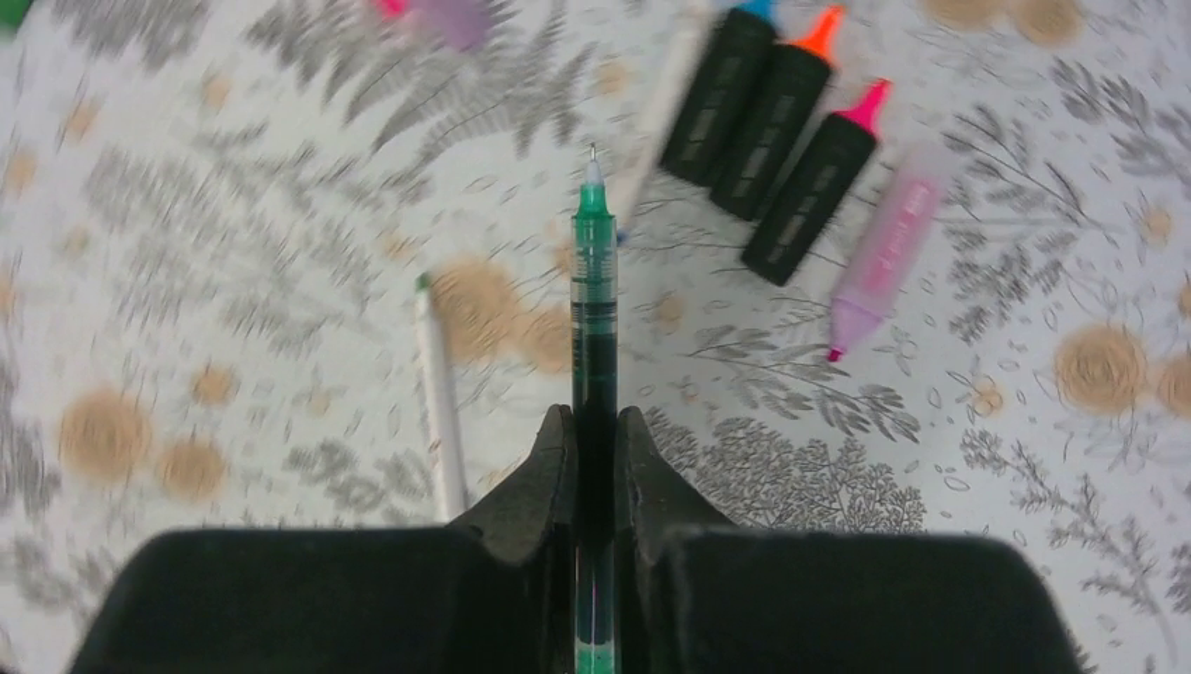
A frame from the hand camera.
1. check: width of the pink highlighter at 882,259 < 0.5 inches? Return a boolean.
False
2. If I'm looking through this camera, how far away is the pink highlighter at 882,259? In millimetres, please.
The pink highlighter at 882,259 has a depth from the camera of 253 millimetres.
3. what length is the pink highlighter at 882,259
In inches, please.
The maximum extent of the pink highlighter at 882,259 is roughly 4.3 inches.
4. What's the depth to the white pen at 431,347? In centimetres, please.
Seen from the camera, the white pen at 431,347 lies at a depth of 25.8 centimetres.
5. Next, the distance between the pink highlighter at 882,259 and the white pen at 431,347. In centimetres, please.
The real-world distance between the pink highlighter at 882,259 and the white pen at 431,347 is approximately 19.3 centimetres.
